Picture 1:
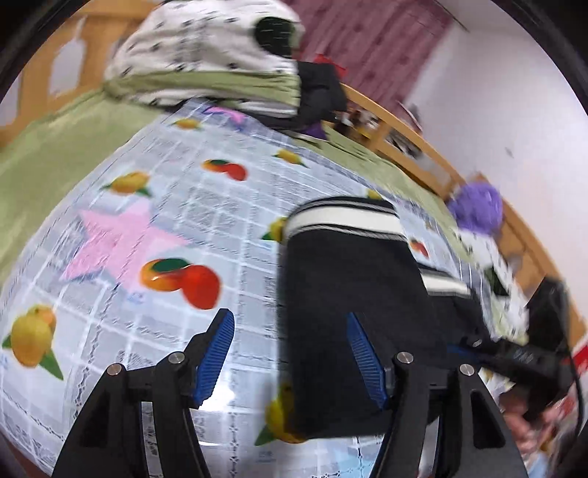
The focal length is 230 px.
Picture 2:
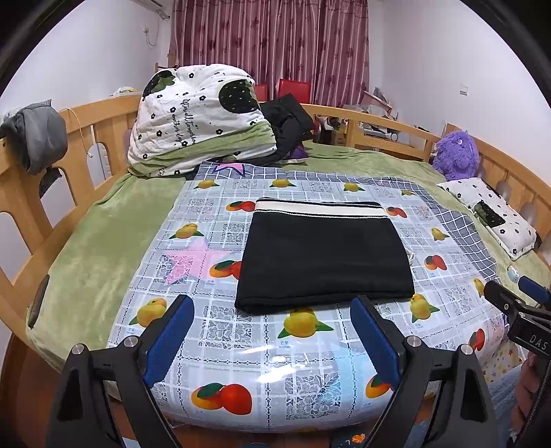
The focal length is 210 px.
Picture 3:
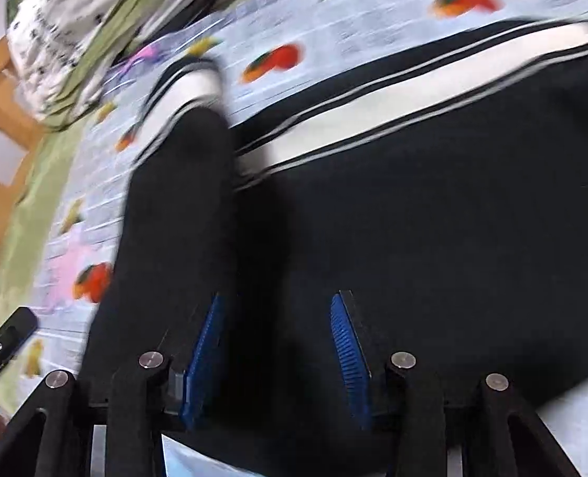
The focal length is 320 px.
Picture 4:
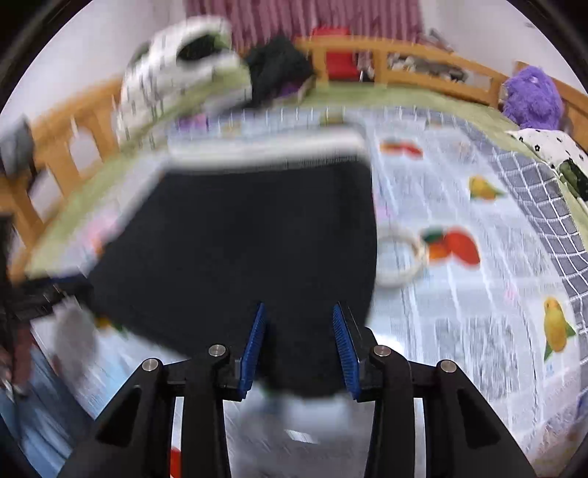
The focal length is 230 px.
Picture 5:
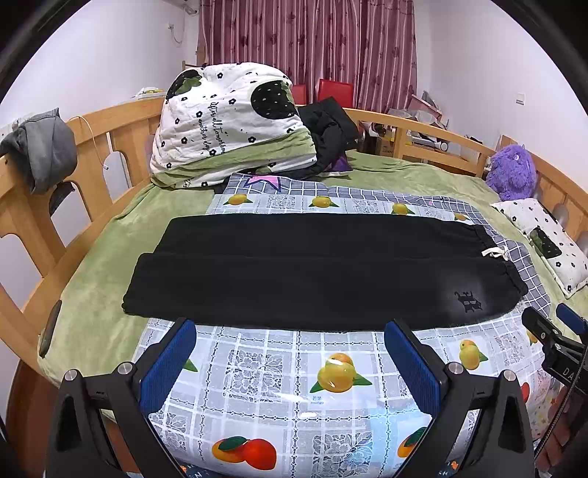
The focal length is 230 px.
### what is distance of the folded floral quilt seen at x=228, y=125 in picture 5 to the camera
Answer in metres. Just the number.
0.648

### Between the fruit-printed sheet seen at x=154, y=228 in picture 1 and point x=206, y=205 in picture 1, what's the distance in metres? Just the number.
0.084

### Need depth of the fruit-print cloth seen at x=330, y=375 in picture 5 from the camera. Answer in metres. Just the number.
0.279

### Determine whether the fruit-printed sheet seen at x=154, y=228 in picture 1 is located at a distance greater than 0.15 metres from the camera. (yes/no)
yes

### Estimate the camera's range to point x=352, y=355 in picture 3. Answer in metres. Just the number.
0.089

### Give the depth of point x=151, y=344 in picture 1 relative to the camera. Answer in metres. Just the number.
0.147

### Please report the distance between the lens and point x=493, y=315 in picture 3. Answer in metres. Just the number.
0.142

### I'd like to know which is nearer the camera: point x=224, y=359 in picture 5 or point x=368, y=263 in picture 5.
point x=224, y=359 in picture 5

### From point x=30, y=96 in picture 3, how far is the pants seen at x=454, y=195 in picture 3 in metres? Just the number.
1.060

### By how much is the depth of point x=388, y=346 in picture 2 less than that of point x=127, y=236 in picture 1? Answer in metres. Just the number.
0.127

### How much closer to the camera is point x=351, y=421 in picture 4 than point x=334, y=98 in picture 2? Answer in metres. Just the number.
1.952

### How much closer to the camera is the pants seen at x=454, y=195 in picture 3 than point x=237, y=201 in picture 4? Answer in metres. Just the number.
0.051

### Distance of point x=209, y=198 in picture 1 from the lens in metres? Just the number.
0.295

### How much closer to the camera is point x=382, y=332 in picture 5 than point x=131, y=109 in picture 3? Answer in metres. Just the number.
0.138

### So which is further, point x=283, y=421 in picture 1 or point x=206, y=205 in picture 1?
point x=206, y=205 in picture 1

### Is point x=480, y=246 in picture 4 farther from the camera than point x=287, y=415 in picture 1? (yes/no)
yes

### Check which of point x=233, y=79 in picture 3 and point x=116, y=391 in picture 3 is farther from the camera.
point x=233, y=79 in picture 3

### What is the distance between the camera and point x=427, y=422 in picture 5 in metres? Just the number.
0.204

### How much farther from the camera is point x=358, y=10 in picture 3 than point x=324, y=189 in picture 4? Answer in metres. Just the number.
0.093

